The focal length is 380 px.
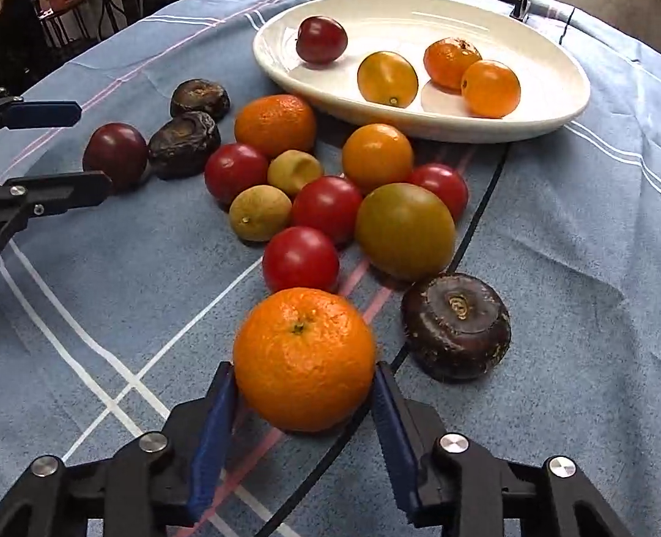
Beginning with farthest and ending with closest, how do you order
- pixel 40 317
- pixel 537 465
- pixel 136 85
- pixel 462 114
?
pixel 136 85, pixel 462 114, pixel 40 317, pixel 537 465

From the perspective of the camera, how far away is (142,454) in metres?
0.067

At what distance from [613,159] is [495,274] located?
0.517 ft

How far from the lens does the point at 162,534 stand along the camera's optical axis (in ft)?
0.173

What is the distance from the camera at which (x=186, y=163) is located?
0.191 metres

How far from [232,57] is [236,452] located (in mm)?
316

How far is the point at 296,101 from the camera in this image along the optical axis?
0.602ft

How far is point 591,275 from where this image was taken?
14.1cm

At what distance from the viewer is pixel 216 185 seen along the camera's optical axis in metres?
0.168

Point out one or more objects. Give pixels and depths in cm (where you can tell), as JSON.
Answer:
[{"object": "white oval plate", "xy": [547, 117]}, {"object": "orange", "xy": [304, 359], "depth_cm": 10.0}, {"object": "dark red plum", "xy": [114, 155], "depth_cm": 17.6}]

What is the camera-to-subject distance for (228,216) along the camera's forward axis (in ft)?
0.536

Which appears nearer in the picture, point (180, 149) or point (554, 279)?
point (554, 279)

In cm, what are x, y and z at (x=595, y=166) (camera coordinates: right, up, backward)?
(17.7, 6.8, -19.7)

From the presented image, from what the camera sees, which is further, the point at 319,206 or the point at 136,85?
the point at 136,85

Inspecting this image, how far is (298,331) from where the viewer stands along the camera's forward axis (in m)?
0.104

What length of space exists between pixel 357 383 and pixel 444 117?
0.131 metres

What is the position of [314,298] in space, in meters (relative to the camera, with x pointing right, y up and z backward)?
(-0.005, -0.009, -0.113)

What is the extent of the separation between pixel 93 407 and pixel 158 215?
10.4 cm
